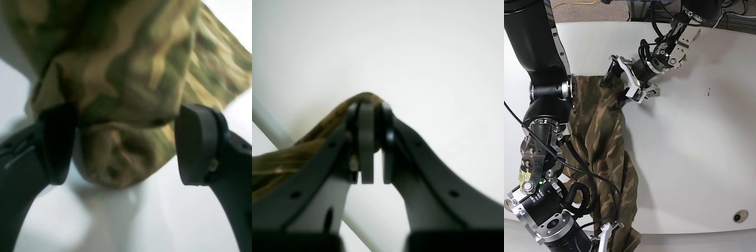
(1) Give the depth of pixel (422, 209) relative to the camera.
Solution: 69 mm
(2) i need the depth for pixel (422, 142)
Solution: 85 mm
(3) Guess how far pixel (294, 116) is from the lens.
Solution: 611 mm
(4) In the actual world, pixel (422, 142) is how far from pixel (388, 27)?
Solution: 469 mm
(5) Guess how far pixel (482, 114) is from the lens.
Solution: 488 mm
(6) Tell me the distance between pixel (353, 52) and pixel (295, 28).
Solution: 180 mm
